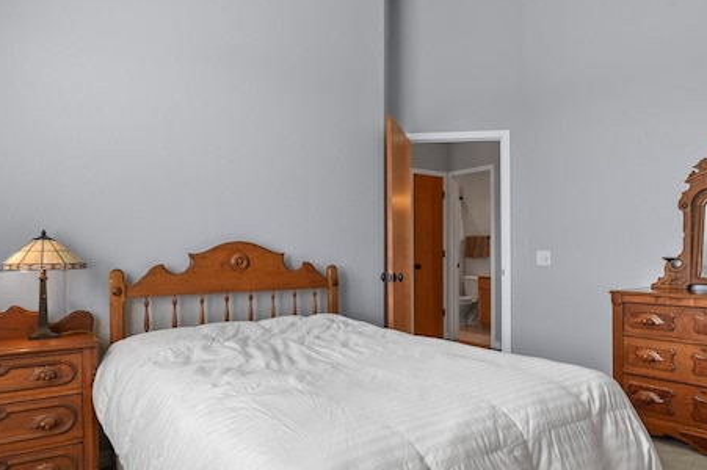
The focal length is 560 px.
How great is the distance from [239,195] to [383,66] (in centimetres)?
142

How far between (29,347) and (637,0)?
13.4 ft

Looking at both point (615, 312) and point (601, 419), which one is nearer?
point (601, 419)

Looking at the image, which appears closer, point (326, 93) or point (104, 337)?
point (104, 337)

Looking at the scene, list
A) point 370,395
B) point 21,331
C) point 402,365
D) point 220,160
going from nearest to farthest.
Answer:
point 370,395 → point 402,365 → point 21,331 → point 220,160

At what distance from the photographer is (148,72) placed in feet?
10.7

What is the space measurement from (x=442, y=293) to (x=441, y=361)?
4720 mm

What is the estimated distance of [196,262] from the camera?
3.29 m

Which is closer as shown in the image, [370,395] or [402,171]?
[370,395]

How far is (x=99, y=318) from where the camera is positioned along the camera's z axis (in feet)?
10.1

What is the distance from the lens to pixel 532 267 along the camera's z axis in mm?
4294

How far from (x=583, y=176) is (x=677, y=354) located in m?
1.47

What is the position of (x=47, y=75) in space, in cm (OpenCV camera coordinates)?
(-160, -83, 301)

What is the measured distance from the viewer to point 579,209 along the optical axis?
401 cm

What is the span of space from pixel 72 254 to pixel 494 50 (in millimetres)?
3313

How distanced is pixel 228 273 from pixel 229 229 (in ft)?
0.92

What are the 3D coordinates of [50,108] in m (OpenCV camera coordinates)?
(-1.59, -0.66, 3.01)

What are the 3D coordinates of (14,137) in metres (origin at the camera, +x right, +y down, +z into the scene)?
(-1.73, -0.50, 2.92)

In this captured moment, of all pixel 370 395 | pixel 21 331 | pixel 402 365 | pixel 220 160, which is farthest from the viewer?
pixel 220 160

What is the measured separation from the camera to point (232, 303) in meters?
3.46

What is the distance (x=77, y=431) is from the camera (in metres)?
2.51

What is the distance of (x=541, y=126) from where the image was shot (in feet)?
13.9

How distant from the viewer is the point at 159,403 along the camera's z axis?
6.03 feet
